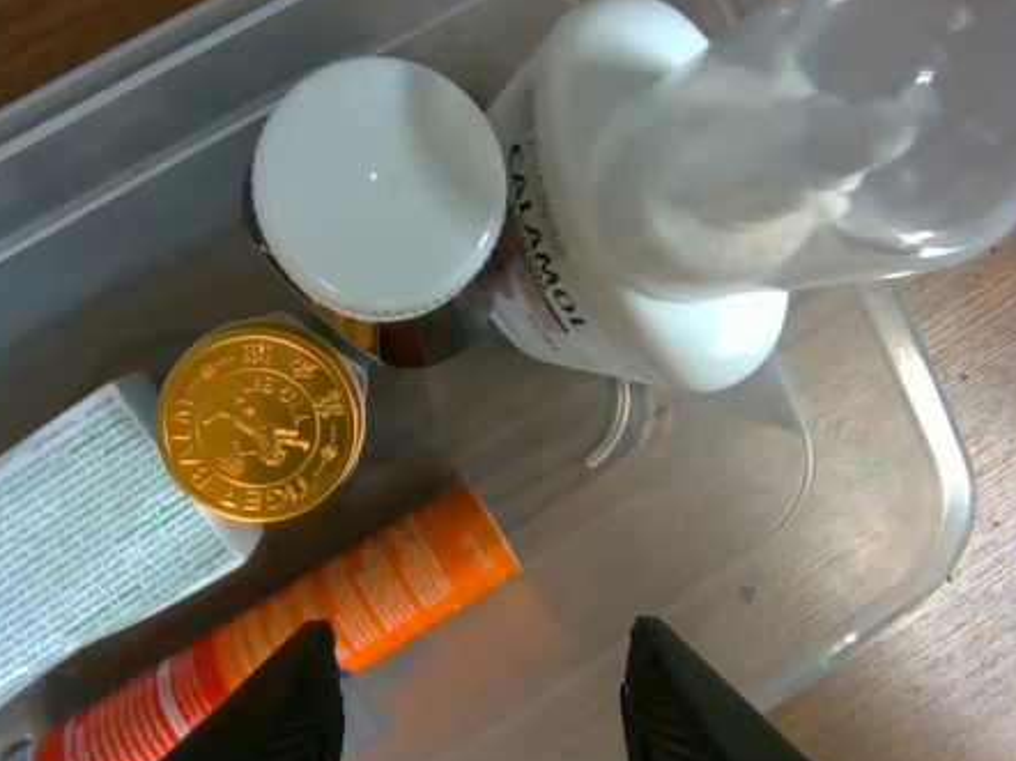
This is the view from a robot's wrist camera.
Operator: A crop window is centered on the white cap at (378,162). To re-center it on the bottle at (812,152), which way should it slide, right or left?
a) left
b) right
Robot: b) right
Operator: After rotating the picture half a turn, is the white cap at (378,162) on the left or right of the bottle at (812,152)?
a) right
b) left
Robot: a) right
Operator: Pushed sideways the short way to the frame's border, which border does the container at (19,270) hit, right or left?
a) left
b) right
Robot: a) left
